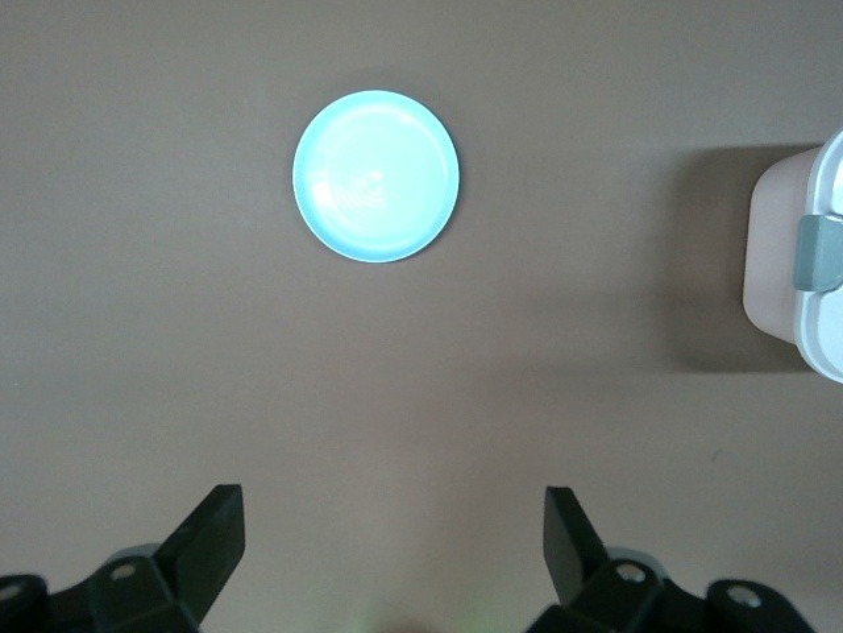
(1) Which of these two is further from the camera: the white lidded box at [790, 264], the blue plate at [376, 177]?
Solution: The blue plate.
